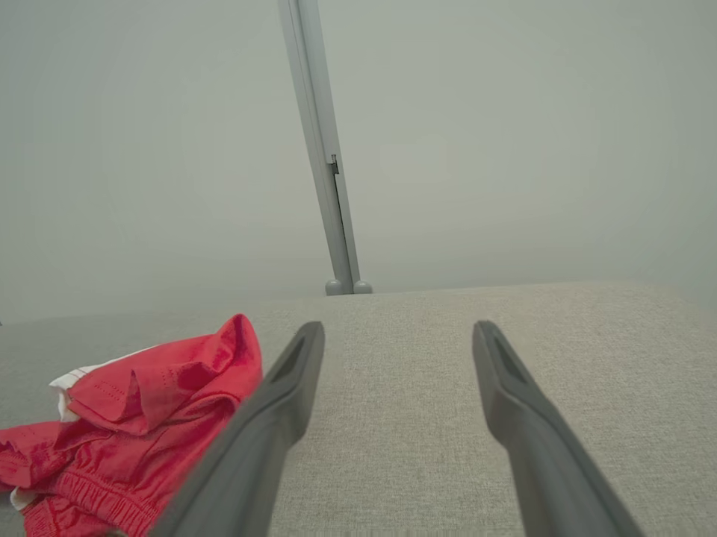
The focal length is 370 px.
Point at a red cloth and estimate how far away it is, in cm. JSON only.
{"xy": [107, 463], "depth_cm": 21.5}
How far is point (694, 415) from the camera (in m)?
0.27
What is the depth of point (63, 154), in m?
0.72
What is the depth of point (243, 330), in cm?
25.9
